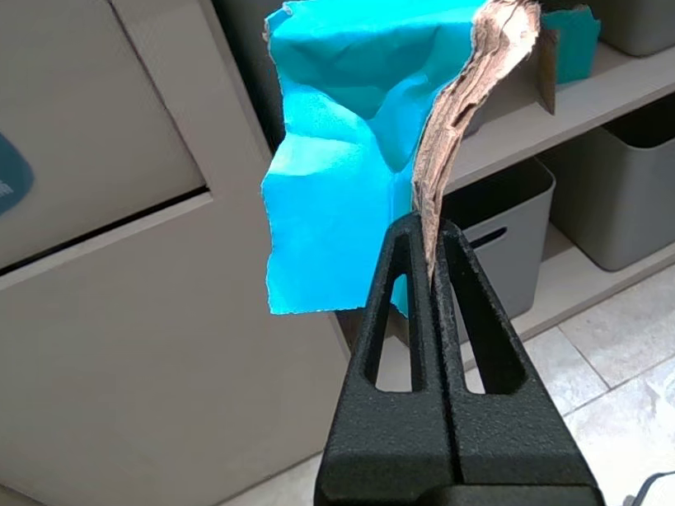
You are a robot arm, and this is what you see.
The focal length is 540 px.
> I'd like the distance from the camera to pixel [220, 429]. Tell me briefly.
Maybe 72.5 cm.
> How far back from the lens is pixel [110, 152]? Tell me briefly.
About 43.1 cm.
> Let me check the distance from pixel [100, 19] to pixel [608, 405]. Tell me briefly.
roughly 85.3 cm
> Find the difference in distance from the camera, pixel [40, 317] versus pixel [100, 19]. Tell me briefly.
Roughly 13.2 cm.
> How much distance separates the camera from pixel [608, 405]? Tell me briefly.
Depth: 83.9 cm.
